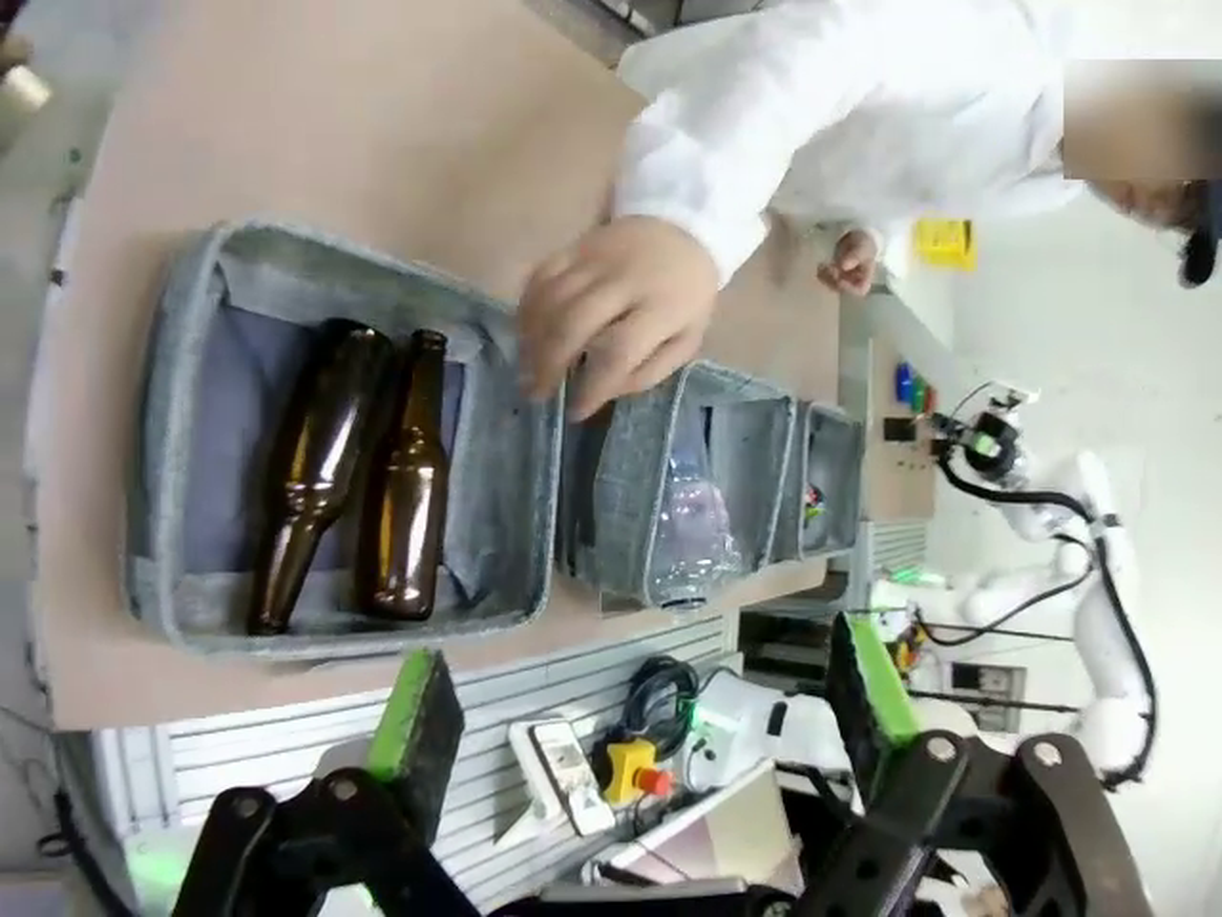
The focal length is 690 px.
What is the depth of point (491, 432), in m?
0.536
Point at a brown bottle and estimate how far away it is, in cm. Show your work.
Pixel: (409, 476)
Opposite edges: (392, 618), (425, 332)
Apparent size = √((425 - 392)² + (618 - 332)²) = 288 px
True size ≈ 19.4 cm
Depth = focal length × true size / apparent size = 690 × 19.4 / 288 = 46.5 cm
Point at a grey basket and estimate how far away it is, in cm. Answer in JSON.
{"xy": [243, 300], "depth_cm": 36.5}
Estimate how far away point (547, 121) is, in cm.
58.5
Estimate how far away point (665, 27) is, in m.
2.276
